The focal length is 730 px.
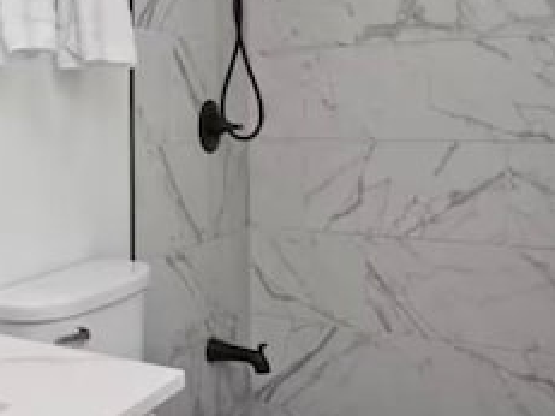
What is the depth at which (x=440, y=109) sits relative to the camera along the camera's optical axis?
2.41 metres

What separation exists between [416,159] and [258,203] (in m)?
0.57

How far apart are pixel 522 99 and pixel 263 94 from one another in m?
0.82

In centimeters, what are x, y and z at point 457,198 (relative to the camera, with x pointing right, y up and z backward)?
(54, 4, -242)

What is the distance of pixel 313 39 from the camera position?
2.50 metres

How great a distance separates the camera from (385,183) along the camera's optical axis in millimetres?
2486

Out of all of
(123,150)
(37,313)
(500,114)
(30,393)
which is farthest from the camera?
(500,114)

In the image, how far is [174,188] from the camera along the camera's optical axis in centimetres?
214

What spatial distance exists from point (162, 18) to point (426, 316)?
1.27 meters

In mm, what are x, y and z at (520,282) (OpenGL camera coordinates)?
(705, -210, -2394)

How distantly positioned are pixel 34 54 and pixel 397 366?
167 cm

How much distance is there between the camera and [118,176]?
6.11ft

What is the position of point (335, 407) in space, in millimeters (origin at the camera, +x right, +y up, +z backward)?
(174, -667, -2643)

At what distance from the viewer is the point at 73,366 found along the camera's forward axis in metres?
1.01

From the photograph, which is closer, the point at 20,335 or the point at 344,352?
the point at 20,335

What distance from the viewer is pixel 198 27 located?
2273 millimetres

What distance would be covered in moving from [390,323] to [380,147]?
0.57m

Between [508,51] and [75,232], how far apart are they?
143 cm

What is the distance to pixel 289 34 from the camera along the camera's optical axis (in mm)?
2524

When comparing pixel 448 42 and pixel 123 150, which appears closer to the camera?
pixel 123 150

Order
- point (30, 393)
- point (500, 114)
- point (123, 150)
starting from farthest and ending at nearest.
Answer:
point (500, 114)
point (123, 150)
point (30, 393)

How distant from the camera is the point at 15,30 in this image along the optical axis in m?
1.27

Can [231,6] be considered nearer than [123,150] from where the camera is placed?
No
